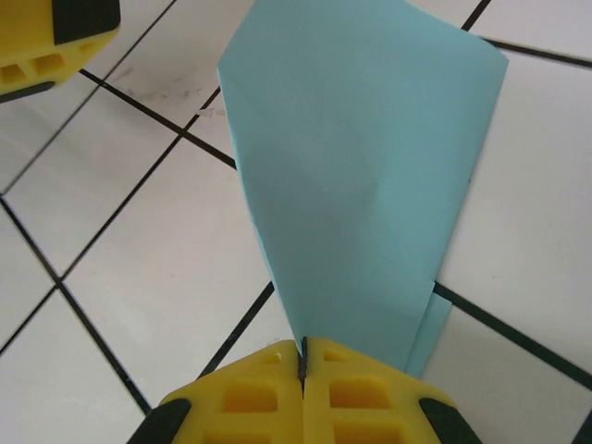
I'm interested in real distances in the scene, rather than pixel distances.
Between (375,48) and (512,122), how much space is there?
0.064 meters

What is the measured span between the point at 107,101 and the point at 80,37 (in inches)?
5.30

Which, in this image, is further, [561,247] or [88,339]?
[88,339]

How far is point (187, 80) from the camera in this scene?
0.214m

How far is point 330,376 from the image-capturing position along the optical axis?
7.1 centimetres

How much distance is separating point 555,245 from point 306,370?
0.300 feet

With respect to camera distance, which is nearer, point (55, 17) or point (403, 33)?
point (55, 17)

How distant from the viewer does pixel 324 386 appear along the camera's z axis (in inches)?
2.66

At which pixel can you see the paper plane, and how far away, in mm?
(361, 185), 137 mm

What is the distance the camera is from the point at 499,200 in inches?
4.90

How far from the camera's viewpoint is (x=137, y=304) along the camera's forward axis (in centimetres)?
16.2

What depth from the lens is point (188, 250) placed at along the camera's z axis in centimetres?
16.4

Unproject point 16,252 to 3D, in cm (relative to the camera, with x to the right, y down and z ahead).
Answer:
(-16.1, 1.6, 20.8)

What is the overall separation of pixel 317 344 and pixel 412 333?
0.151ft

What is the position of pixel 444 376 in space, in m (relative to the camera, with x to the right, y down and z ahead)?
(0.045, 0.046, 0.110)

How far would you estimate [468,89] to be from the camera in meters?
0.144

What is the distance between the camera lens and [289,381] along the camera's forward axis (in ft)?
0.226

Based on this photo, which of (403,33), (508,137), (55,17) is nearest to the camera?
(55,17)
